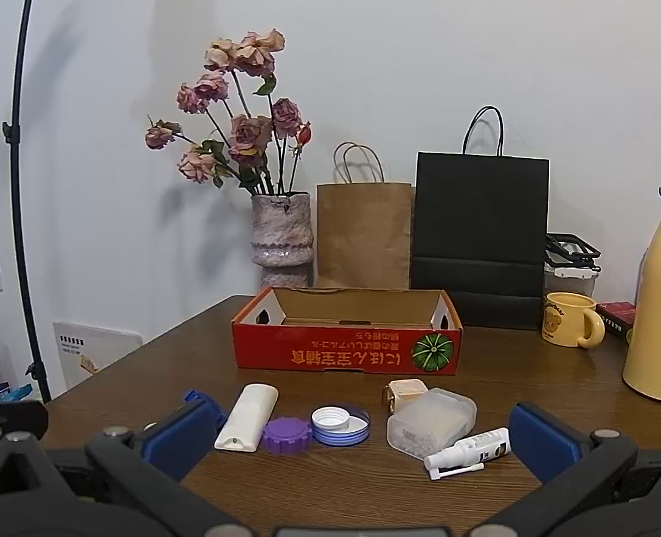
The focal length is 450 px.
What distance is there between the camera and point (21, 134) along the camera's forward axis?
1.26 metres

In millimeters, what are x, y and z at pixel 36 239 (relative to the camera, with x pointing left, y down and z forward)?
(1012, -115, 1316)

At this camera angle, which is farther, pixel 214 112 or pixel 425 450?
pixel 214 112

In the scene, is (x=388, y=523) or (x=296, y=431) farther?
(x=296, y=431)

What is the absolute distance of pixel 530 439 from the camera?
4.30 inches

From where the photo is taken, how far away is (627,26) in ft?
2.36

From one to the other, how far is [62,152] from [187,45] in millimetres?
547

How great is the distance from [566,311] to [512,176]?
0.27m

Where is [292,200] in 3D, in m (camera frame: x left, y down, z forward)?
(0.078, -0.137, 0.901)

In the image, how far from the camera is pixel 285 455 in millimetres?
435

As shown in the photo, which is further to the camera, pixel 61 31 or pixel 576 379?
pixel 61 31

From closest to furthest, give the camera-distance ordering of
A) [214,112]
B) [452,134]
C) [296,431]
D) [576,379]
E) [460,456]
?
1. [460,456]
2. [296,431]
3. [576,379]
4. [452,134]
5. [214,112]

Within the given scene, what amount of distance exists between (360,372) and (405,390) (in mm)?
134

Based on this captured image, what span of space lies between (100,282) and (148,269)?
0.21 meters

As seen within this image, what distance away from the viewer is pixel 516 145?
2.806 feet

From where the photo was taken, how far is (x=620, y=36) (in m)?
0.73

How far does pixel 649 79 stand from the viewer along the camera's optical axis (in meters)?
0.73

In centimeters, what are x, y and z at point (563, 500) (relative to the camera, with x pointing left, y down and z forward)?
(-3.7, 3.7, 5.9)

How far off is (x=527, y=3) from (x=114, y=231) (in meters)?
1.21

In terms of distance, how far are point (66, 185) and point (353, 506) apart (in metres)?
1.31

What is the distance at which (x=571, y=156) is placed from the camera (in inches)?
32.40

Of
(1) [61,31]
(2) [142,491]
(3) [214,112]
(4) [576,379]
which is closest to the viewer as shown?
(2) [142,491]

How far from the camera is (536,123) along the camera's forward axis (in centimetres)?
83.4
